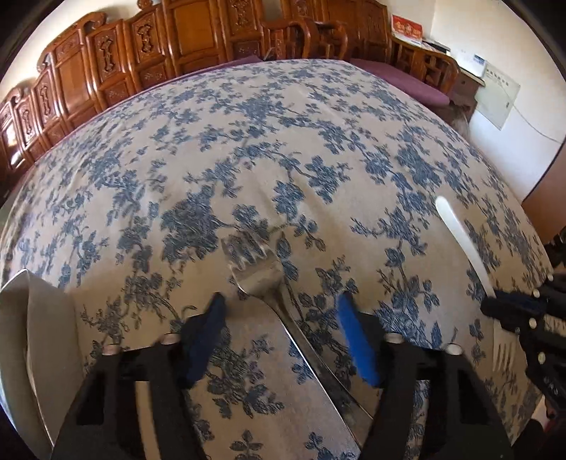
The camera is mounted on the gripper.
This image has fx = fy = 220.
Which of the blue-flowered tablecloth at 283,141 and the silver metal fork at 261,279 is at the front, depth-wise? The silver metal fork is nearer.
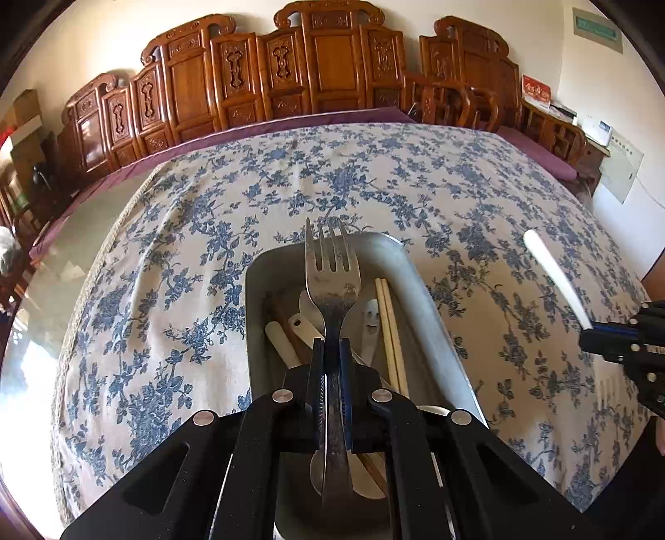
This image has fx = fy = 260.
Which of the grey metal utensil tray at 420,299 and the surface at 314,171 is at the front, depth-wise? The grey metal utensil tray at 420,299 is nearer.
